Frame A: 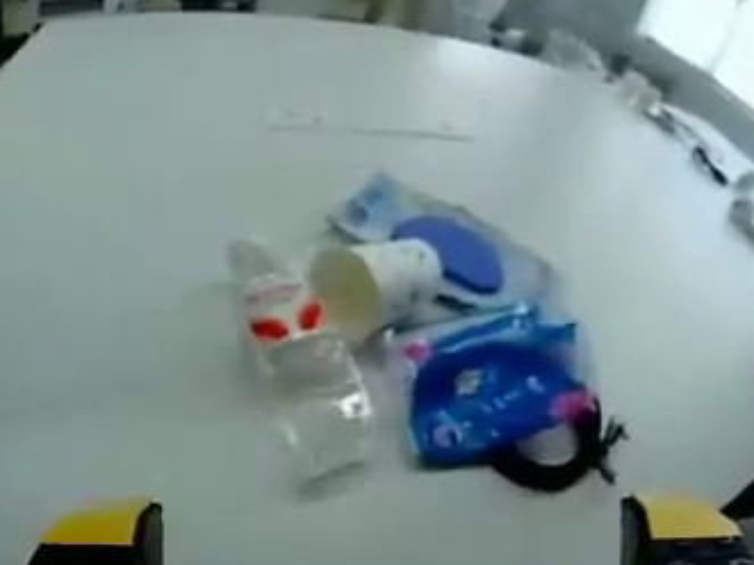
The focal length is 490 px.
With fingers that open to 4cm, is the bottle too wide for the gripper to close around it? yes
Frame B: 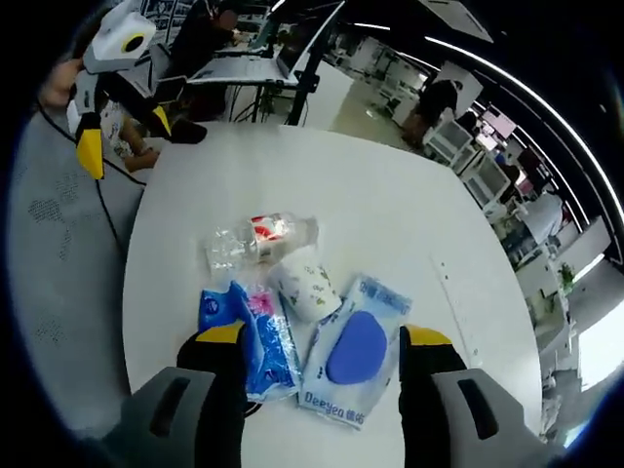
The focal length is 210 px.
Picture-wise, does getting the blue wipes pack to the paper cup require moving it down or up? up
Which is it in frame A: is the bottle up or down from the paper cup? down
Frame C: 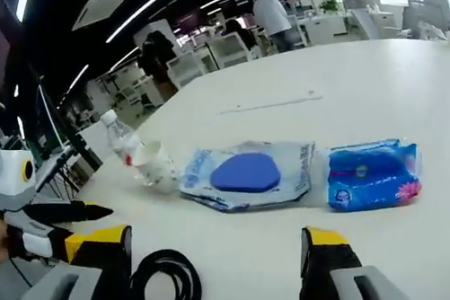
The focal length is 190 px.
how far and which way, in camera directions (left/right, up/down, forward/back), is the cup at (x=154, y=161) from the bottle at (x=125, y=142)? right: 7.3cm, down: 3.2cm and back: 3.5cm
